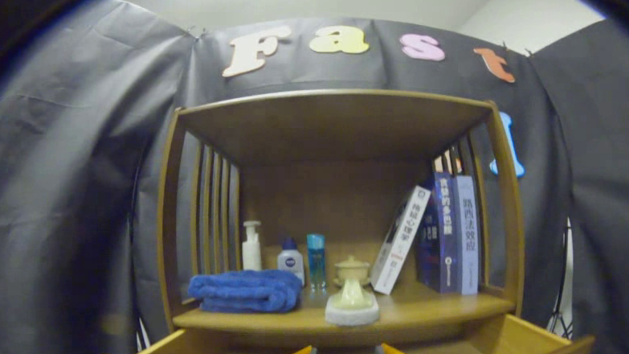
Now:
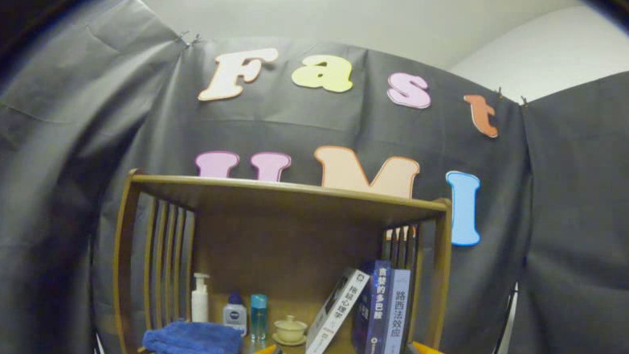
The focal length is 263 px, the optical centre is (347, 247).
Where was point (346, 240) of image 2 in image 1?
[397, 177]
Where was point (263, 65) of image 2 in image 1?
[279, 41]
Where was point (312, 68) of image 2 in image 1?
[326, 37]
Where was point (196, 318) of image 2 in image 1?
[248, 268]
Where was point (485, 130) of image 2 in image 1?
[502, 76]
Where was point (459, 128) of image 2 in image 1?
[478, 75]
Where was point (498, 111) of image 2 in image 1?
[509, 61]
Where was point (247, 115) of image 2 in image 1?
[275, 81]
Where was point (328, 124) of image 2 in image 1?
[356, 77]
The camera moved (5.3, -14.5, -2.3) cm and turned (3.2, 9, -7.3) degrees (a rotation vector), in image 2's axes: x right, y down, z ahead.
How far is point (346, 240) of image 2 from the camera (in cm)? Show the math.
In image 1: (397, 177)
Lens distortion: too large to triangulate
Depth ≈ 73.1 cm
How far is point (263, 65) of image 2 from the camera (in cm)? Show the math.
In image 1: (279, 41)
Lens distortion: too large to triangulate
Depth ≈ 73.7 cm
